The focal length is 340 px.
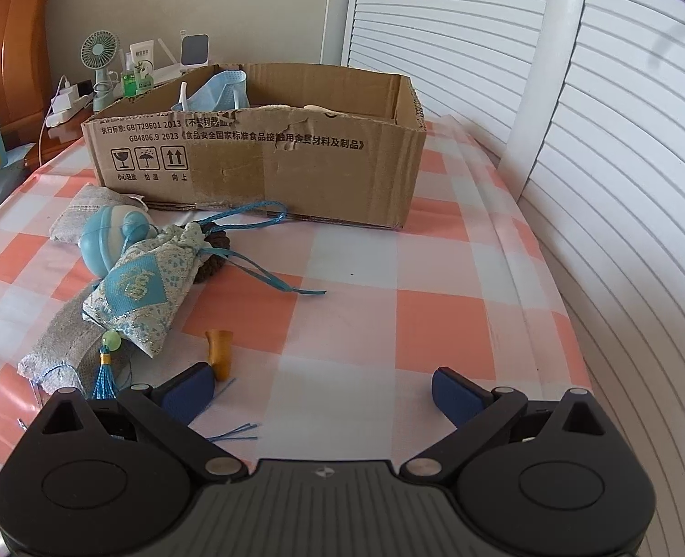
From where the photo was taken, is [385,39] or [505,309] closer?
[505,309]

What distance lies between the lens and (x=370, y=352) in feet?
0.548

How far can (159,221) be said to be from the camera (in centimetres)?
22.7

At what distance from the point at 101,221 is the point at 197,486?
0.166 meters

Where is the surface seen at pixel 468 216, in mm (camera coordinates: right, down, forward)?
(106, -52, 268)

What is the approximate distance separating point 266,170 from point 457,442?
0.635 feet

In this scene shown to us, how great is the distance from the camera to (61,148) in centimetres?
46.3

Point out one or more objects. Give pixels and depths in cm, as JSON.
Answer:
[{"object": "cardboard box", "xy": [263, 168], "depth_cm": 20.9}, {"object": "blue embroidered sachet", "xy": [141, 290], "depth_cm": 13.6}, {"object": "blue face mask", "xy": [219, 92], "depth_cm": 21.6}]

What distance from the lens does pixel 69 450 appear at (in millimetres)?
45

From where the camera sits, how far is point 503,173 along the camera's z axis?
1.228 feet

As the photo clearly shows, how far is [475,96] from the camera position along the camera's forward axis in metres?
0.437

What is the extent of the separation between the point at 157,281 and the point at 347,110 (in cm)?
35.0

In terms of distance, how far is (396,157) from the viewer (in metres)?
0.195

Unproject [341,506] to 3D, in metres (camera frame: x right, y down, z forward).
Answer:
(0.000, 0.037, 0.046)

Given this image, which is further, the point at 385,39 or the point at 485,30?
the point at 385,39

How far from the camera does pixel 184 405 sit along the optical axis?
0.099 metres

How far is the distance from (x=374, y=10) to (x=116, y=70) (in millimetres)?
686

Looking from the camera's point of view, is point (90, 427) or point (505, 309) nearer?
point (90, 427)
